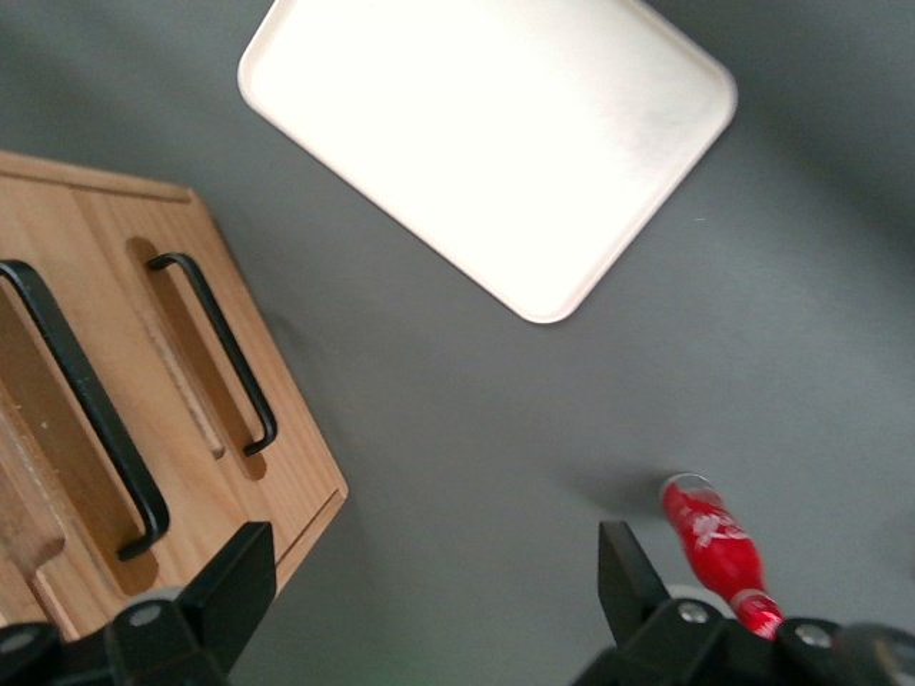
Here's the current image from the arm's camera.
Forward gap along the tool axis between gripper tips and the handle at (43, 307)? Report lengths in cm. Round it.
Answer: Around 12 cm
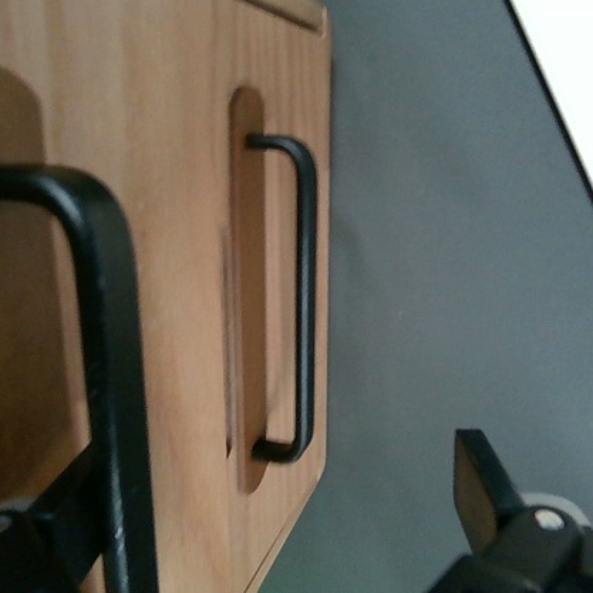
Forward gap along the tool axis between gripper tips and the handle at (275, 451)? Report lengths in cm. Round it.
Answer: Around 12 cm
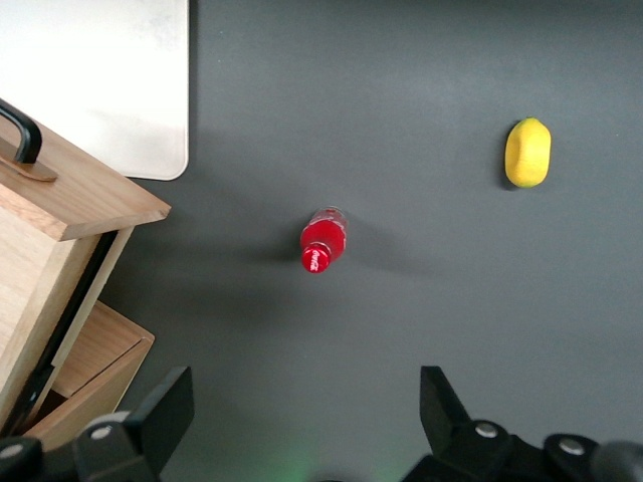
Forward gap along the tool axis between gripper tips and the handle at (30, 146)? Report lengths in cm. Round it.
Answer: Around 15 cm
